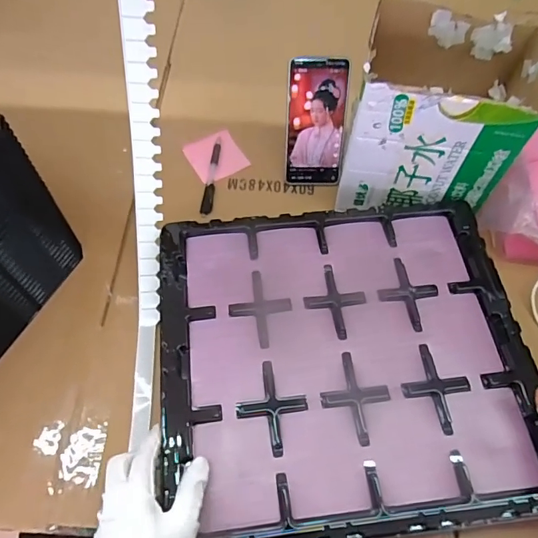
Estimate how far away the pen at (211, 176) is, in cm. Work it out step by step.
Opposite edges: (219, 137), (204, 215)
True size across the view ≈ 11.4 cm
Size in pixels = √((219 − 204)² + (215 − 137)²) = 79 px
Focal length ≈ 460 px
Depth = focal length × true size / size in pixels = 460 × 11.4 / 79 = 66.4 cm
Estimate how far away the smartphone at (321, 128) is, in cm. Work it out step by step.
Opposite edges: (319, 57), (315, 185)
True size across the view ≈ 17.1 cm
Size in pixels = √((319 − 315)² + (185 − 57)²) = 128 px
Depth = focal length × true size / size in pixels = 460 × 17.1 / 128 = 61.5 cm
